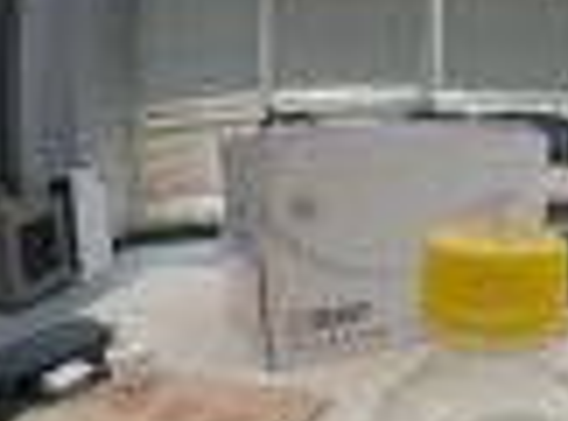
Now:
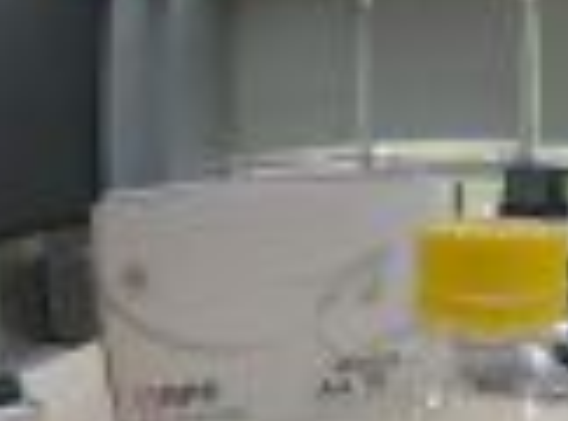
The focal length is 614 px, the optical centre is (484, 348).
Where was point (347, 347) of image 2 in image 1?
hidden
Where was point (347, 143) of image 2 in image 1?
[249, 91]
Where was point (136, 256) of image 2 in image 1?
[304, 187]
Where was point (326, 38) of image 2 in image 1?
out of view
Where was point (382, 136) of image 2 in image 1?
[284, 84]
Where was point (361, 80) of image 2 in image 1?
[266, 28]
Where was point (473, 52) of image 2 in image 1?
[379, 0]
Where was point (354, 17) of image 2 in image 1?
out of view
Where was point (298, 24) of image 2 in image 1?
out of view
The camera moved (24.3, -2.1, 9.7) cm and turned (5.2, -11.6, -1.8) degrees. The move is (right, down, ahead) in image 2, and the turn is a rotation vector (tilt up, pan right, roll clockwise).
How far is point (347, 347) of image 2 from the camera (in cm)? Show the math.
Same point in image 1: hidden, so can't triangulate
Depth by eye: about 53.8 cm
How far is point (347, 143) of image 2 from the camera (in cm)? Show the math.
Same point in image 1: (249, 91)
Lens distortion: too large to triangulate
Depth by eye: about 499.5 cm
